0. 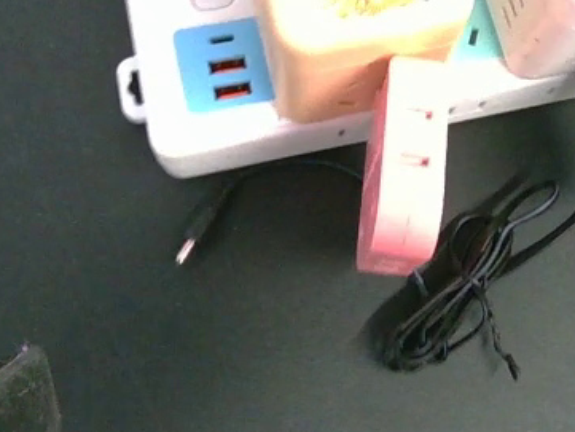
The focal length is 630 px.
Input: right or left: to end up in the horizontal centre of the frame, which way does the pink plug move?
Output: Left.
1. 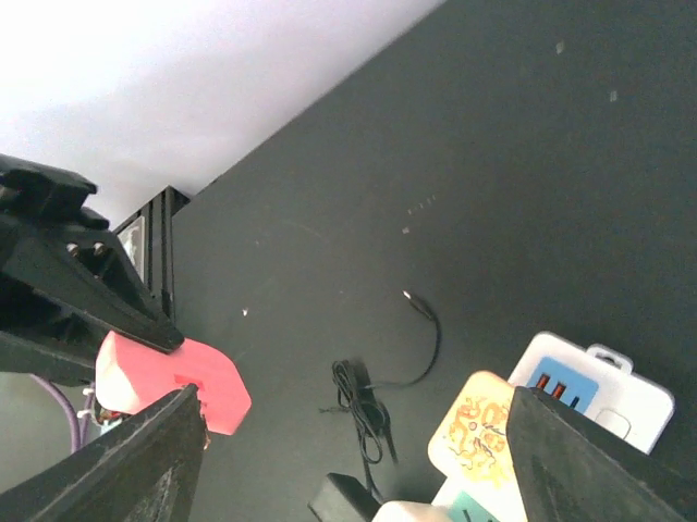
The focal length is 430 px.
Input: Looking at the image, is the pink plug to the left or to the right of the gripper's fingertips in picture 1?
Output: Left.
